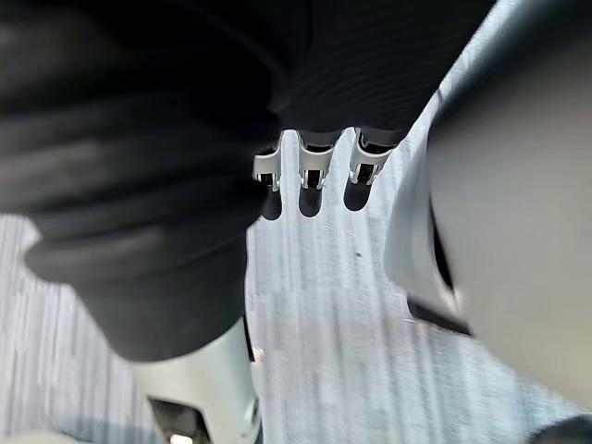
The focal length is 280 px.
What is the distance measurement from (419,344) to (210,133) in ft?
2.042

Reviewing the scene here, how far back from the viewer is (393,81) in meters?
0.064

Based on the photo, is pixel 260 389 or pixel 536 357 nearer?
pixel 536 357

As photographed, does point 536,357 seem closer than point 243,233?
No

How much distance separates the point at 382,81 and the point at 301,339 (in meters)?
0.666

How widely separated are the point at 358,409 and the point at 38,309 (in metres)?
1.306

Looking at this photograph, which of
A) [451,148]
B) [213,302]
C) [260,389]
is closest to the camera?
[213,302]

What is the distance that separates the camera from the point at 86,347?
0.993 m

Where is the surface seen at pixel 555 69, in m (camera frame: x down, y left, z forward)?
(-0.039, -0.062, 0.063)

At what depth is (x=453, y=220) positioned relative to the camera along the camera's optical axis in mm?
103

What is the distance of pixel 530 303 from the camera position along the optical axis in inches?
3.52

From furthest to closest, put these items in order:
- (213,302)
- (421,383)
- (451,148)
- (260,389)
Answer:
(260,389) → (421,383) → (451,148) → (213,302)

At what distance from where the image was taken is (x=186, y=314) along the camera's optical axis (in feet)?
0.200

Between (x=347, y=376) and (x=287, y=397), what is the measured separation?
16.0 centimetres

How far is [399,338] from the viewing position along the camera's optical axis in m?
0.573

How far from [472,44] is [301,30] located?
0.755m

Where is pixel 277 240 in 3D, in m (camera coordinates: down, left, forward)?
(0.015, 0.031, 0.729)

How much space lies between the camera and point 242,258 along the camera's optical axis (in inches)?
2.73

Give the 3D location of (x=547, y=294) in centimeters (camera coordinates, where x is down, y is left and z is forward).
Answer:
(1.8, -7.7, 8.3)

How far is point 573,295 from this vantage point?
76 mm

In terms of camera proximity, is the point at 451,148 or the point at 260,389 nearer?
the point at 451,148

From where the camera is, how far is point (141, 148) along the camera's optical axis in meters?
0.044
